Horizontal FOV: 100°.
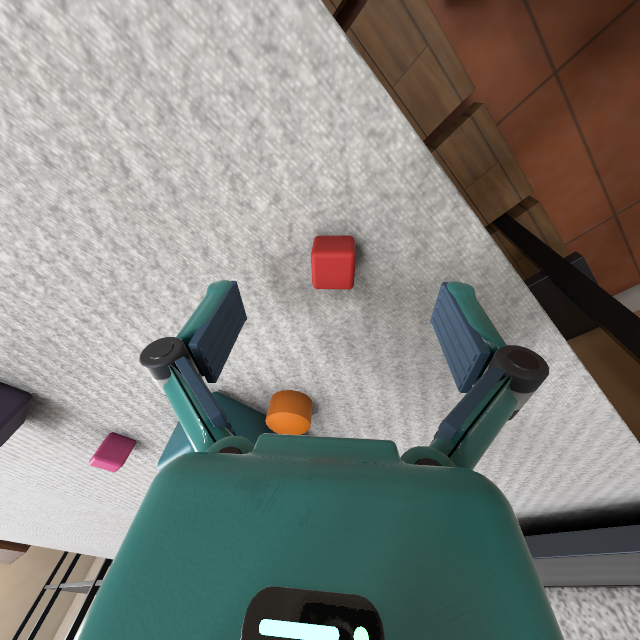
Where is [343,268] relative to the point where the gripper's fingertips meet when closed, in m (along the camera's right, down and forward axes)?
(0.004, -0.018, 0.009)

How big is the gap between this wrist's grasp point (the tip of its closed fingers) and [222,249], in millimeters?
84

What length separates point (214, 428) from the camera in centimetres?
7.9

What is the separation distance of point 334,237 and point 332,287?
1.12 inches

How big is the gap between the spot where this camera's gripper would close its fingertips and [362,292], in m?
0.05

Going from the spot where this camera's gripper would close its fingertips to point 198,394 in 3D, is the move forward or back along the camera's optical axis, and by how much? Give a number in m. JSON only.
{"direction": "back", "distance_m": 0.053}

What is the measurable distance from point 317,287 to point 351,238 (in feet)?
0.11

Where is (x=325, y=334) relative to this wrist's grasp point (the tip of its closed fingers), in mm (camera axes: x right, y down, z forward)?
(-4, 21, 75)

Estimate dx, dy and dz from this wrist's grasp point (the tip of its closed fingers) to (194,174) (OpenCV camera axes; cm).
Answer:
(-7.4, -6.6, 0.5)

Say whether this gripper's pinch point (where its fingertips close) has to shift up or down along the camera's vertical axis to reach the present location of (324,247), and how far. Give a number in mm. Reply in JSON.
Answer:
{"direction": "up", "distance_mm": 29}

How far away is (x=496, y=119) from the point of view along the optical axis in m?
0.76

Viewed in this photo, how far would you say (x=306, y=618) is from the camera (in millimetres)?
37

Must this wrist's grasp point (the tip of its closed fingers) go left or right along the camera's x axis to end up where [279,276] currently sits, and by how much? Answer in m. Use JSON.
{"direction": "left", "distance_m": 0.035}

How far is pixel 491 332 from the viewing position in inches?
3.82

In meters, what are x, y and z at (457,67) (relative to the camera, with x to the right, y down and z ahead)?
(0.321, -0.590, 0.629)

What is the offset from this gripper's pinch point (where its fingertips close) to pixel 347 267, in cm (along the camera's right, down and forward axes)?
(0.7, -1.8, 0.8)

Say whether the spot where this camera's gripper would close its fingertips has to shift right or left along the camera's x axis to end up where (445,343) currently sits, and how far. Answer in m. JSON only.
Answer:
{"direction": "right", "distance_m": 0.048}

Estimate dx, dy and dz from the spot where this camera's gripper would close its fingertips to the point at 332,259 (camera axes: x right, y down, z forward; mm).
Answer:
(-2, -22, 5)

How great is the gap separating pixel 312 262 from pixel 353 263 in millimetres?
22

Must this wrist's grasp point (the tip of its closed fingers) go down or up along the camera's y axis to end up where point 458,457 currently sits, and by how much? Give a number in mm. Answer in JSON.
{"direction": "down", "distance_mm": 47}
